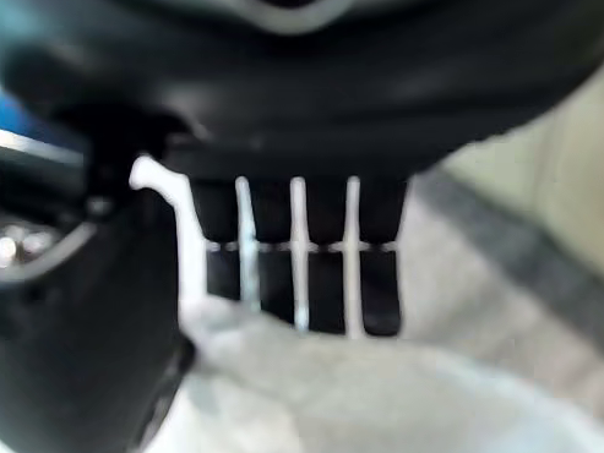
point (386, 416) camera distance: 120 millimeters
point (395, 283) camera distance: 122 millimeters
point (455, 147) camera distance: 70 millimeters
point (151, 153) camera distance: 69 millimeters
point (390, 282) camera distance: 121 millimeters
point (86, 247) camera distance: 58 millimeters
